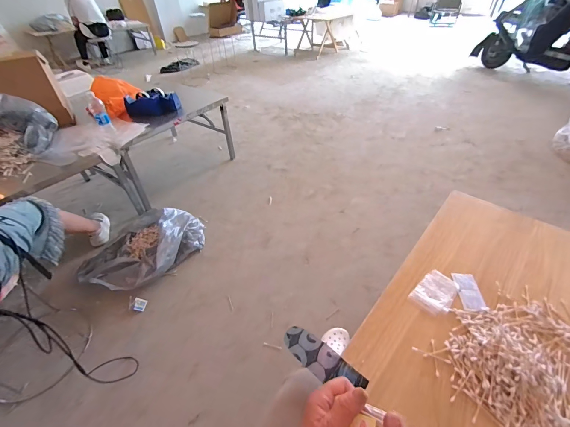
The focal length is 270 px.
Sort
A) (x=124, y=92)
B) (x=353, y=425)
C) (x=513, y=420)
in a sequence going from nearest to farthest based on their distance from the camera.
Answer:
(x=353, y=425) → (x=513, y=420) → (x=124, y=92)

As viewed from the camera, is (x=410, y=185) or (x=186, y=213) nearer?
(x=186, y=213)

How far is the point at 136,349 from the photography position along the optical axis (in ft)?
3.48

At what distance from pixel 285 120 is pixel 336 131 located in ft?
1.65

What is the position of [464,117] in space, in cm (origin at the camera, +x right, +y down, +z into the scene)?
(148.0, -79.0, 225.7)

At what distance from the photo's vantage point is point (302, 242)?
4.781 feet

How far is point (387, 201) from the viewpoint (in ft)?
5.18

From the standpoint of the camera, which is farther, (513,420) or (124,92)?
(124,92)

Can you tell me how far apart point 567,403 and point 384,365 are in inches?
11.90

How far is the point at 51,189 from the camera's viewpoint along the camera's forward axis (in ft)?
5.30

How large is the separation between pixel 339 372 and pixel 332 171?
4.984 ft

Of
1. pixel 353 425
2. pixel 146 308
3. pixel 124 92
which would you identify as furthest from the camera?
pixel 124 92

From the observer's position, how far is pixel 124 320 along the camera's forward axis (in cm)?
114.9

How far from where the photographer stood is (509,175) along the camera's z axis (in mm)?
1795

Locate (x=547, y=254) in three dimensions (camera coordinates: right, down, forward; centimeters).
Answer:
(68.8, 10.8, 71.9)

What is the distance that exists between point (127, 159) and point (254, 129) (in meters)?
1.19

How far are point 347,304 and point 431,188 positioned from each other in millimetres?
1053

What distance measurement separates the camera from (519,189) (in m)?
1.69

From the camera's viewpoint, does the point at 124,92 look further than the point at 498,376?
Yes

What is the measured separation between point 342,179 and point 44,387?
5.690 ft

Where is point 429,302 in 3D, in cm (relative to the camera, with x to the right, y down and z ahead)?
(33.1, 20.4, 62.7)

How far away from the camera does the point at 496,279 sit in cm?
66.2

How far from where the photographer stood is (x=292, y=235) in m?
1.50
